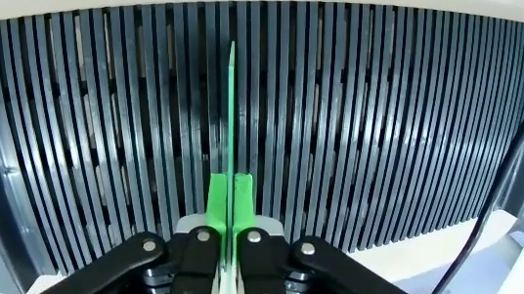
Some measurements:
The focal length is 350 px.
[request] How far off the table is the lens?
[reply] 0.196 meters
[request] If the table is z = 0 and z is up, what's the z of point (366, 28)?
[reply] 0.022 meters
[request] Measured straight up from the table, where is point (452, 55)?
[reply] 0.021 meters
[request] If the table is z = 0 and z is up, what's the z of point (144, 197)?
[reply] 0.022 meters
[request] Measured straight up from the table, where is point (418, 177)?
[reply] 0.018 meters
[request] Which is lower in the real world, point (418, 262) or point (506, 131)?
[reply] point (418, 262)
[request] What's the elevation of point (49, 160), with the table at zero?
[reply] 0.021 meters
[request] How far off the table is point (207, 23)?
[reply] 0.021 meters
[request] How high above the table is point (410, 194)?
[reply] 0.020 meters
